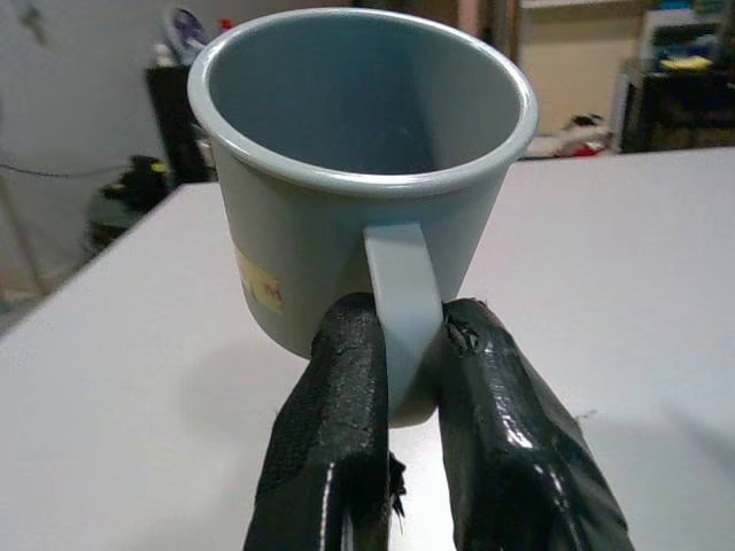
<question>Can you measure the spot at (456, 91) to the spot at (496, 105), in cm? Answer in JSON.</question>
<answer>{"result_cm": 1.7}</answer>
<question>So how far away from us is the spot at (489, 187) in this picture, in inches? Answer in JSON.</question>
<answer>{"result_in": 3.9}</answer>
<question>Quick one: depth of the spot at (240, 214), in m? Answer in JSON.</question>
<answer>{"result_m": 0.108}</answer>
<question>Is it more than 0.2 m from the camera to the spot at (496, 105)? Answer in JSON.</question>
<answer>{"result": false}</answer>
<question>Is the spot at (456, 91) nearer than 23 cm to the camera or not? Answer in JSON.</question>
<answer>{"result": true}</answer>
